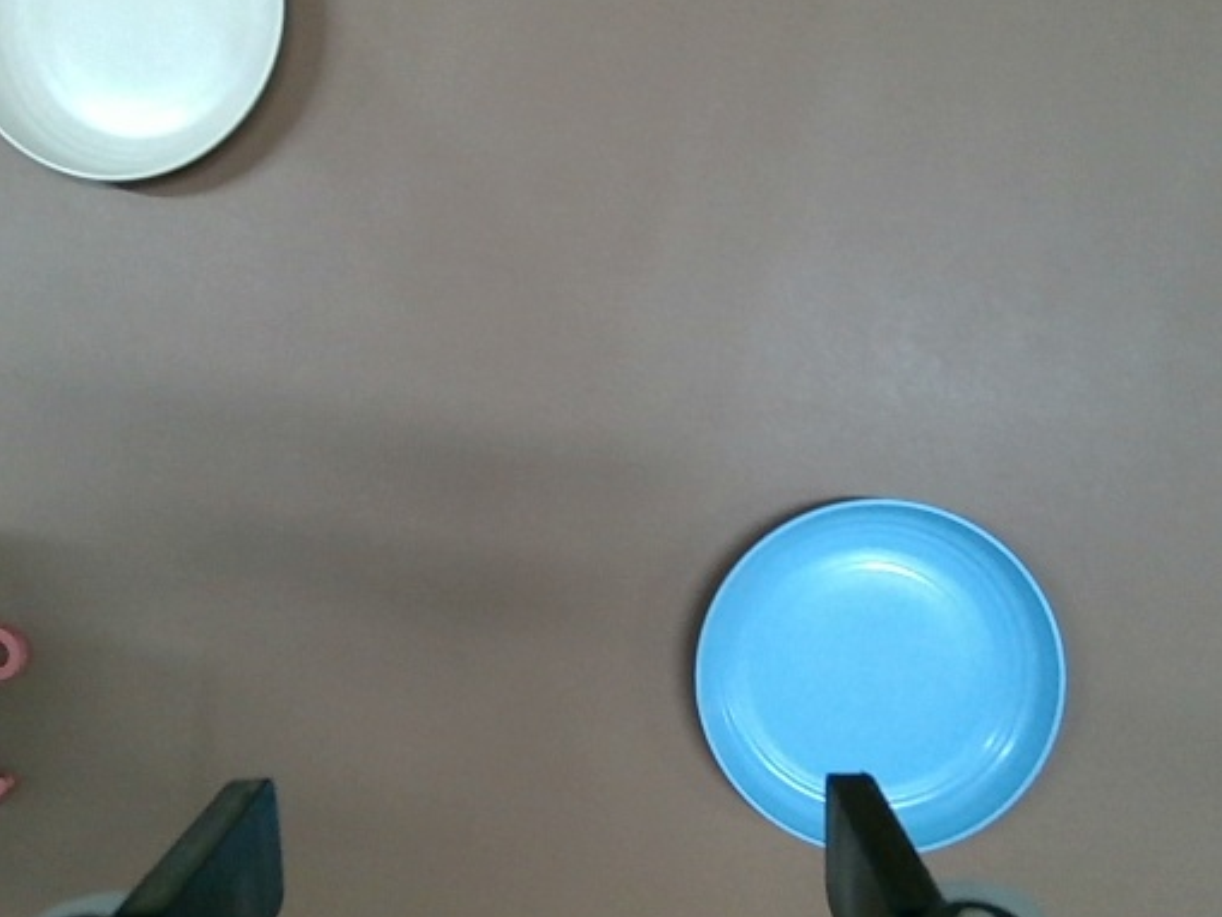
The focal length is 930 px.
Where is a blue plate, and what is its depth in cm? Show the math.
Position in the image: (879, 639)
Endpoints: (696, 664), (1063, 682)
Size in the image = √((1063 − 696)² + (682 − 664)²) = 367 px
Physical size ≈ 19.7 cm
Depth = focal length × physical size / size in the image = 930 × 19.7 / 367 = 49.9 cm
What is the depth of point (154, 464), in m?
0.56
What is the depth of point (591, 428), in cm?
53.4
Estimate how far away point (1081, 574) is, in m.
0.52
